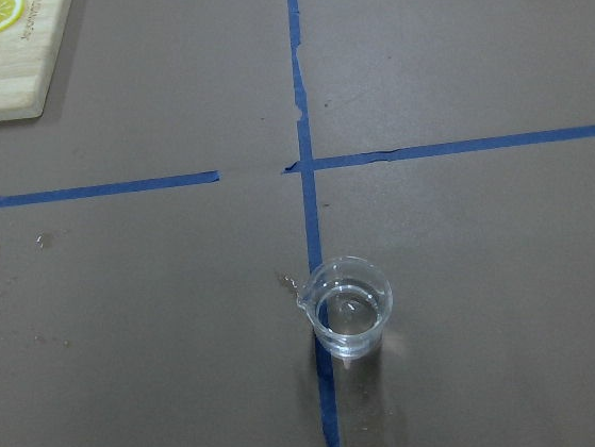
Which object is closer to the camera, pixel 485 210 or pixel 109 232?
pixel 485 210

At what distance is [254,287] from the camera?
350mm

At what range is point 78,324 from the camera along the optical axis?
1.151ft

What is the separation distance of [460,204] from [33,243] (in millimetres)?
329

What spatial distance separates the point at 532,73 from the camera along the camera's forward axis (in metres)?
0.406

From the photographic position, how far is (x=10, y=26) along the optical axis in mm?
474

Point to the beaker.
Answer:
(346, 309)

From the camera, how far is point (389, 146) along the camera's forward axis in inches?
15.37

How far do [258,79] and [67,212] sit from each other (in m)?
0.197

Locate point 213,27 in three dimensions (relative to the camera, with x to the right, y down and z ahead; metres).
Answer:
(-0.081, -0.190, 0.469)

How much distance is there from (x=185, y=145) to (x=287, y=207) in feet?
0.355

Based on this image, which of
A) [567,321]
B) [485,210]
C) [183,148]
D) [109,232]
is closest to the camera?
[567,321]

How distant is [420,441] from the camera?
0.977 feet

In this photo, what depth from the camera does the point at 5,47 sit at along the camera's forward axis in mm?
461

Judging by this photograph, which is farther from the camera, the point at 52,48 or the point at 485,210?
the point at 52,48

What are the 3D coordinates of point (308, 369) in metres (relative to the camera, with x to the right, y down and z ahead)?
(0.007, 0.095, 0.322)

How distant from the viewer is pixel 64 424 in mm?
322

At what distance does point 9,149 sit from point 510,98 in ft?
1.411
